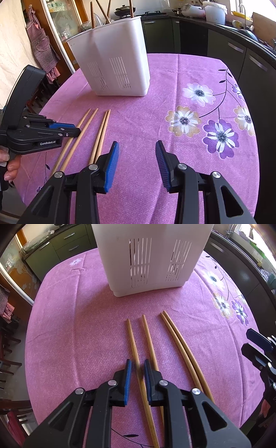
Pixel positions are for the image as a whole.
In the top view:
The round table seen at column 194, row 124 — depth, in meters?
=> 0.180 meters
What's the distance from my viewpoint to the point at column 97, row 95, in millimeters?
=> 283 millimeters
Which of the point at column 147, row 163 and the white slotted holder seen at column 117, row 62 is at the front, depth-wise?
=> the point at column 147, row 163
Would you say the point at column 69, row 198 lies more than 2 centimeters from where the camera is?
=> yes
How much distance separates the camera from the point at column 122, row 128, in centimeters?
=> 20.2 centimeters
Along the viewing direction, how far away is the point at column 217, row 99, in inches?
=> 8.0 inches
